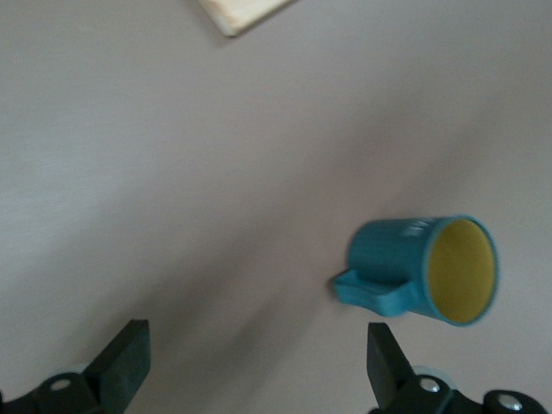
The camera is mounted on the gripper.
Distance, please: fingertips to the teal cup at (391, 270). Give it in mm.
The distance separating the teal cup at (391, 270) from the fingertips is 156 mm.
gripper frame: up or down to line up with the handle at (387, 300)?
In the end effector's frame, the vertical direction toward the handle at (387, 300) is down.
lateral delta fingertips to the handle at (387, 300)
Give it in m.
Seen from the wrist camera, the handle at (387, 300) is offset from the fingertips by 0.085 m to the right.
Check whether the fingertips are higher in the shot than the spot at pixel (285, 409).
Yes.
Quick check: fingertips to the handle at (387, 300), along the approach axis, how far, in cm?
Ignoring sideways offset, the handle at (387, 300) is ahead of the fingertips along the tool axis by 9.9 cm.
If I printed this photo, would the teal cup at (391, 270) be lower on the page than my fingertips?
No.
